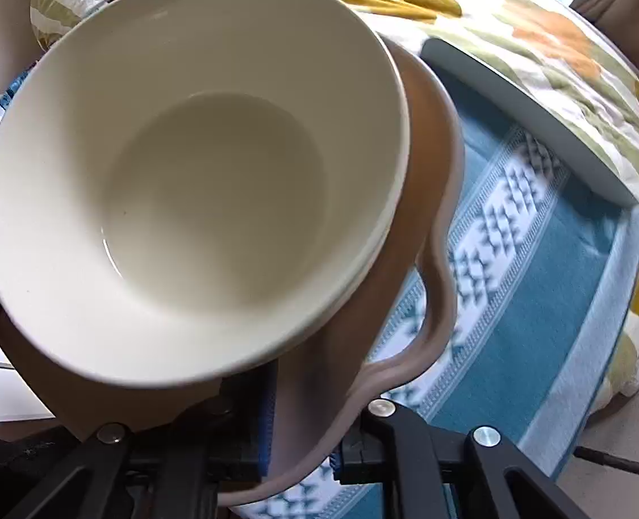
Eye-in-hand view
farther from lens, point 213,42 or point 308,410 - Point 213,42
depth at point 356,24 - 0.079 m
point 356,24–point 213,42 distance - 0.058 m
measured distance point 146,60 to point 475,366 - 0.223 m
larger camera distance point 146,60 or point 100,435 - Point 146,60
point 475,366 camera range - 0.186 m
